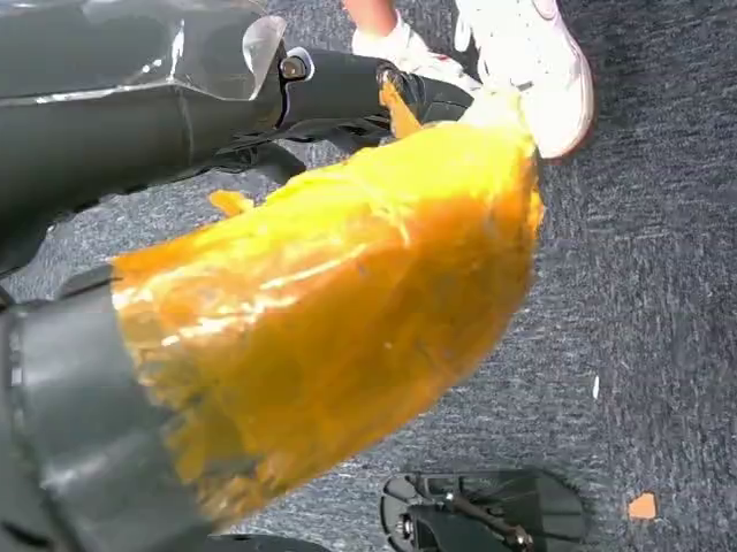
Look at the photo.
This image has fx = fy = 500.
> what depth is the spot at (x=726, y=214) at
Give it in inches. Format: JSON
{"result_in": 23.1}
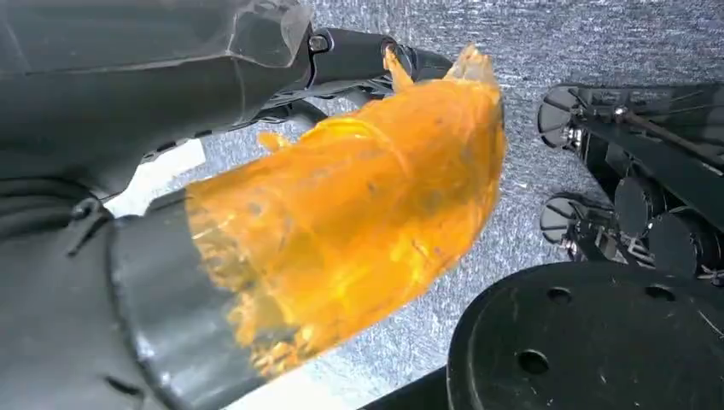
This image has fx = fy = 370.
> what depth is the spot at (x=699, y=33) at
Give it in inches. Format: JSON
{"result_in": 18.0}
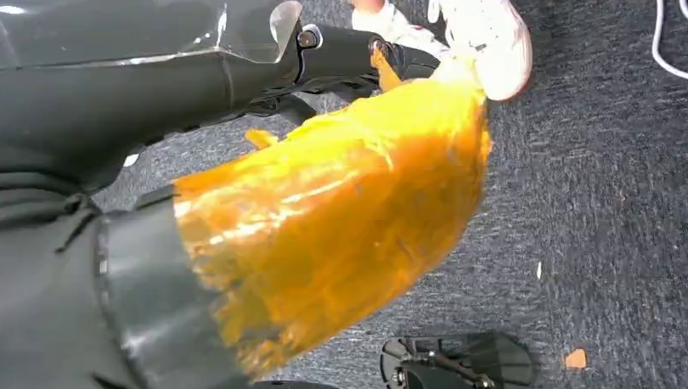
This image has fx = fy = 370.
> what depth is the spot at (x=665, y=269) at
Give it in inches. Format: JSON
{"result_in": 20.3}
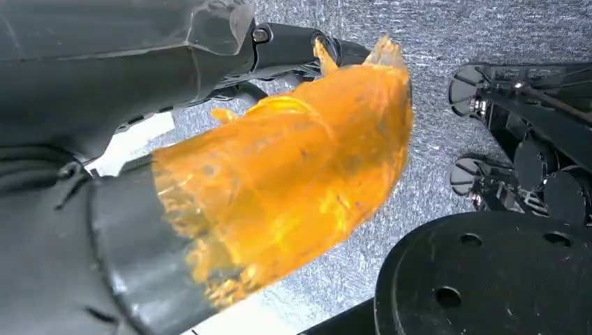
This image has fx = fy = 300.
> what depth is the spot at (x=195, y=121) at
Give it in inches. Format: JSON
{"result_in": 46.8}
